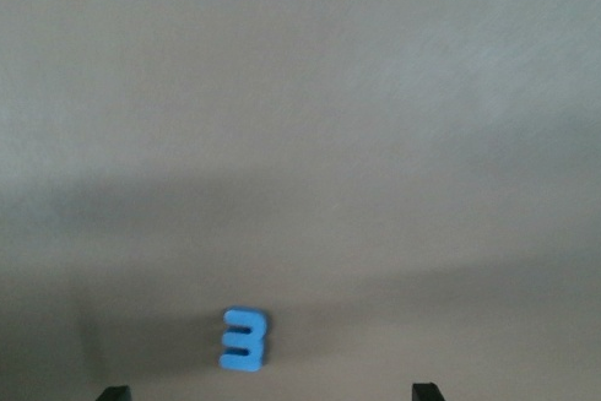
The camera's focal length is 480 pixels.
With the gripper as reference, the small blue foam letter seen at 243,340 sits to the left.
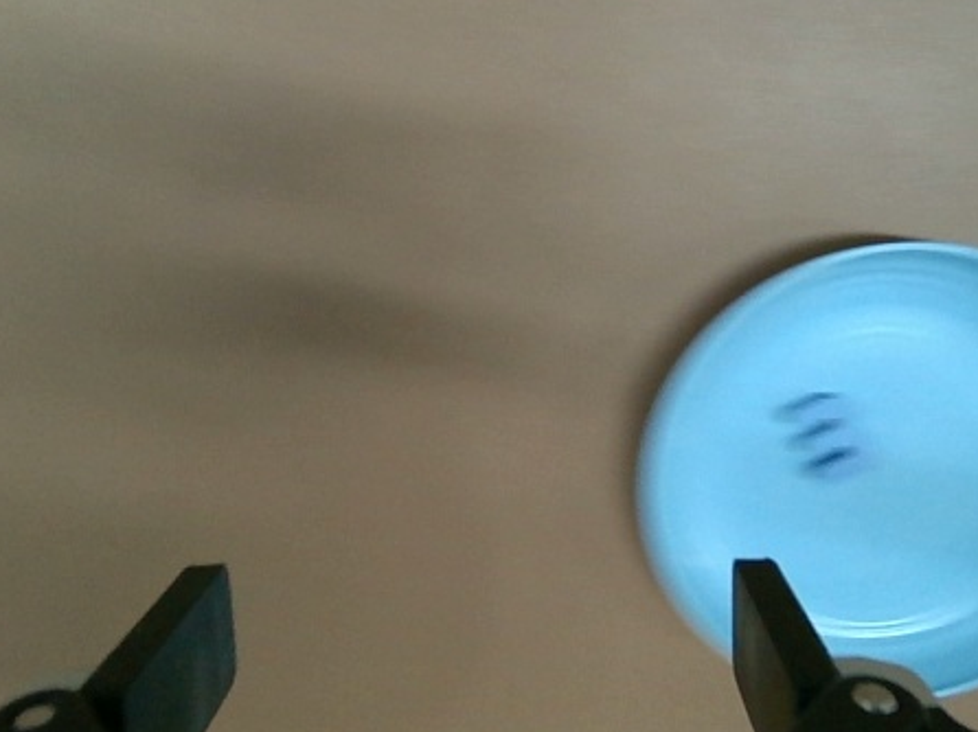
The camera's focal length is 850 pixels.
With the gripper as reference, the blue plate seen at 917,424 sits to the right.
